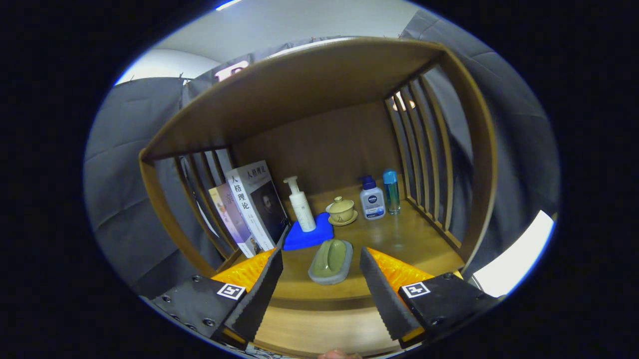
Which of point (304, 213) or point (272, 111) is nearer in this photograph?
point (272, 111)

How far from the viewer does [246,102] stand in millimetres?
201

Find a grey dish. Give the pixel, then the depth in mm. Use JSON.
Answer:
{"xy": [330, 262], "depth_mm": 258}

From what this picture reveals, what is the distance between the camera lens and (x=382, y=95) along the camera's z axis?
345 mm

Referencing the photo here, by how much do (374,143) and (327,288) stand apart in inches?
17.40

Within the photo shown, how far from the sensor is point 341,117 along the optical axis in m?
0.45

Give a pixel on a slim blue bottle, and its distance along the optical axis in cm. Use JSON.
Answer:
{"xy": [391, 192], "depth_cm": 39.8}

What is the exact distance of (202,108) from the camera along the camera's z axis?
0.15 metres

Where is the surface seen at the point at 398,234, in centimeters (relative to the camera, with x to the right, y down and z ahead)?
(17.2, 12.5, 33.0)

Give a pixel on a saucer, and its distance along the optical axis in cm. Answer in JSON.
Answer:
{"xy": [352, 219], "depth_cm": 43.5}

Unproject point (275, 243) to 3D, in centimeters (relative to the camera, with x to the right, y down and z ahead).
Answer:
(-11.9, 16.5, 37.3)

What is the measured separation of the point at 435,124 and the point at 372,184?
0.764ft

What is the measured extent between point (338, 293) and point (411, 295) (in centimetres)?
21.4

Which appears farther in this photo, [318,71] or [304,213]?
[304,213]

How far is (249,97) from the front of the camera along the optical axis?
0.620 feet

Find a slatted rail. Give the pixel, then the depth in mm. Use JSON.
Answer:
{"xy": [424, 159], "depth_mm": 298}

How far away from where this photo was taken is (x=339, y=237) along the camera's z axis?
15.39 inches

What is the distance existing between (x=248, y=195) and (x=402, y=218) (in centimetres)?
38.1

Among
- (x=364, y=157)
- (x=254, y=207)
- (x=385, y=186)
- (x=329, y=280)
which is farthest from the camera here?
(x=364, y=157)

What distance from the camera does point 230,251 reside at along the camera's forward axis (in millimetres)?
366

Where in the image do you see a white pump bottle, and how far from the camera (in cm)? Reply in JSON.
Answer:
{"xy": [302, 205], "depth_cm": 41.9}

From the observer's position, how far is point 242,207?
1.093 ft

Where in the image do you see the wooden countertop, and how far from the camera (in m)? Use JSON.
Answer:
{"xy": [399, 239], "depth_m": 0.311}
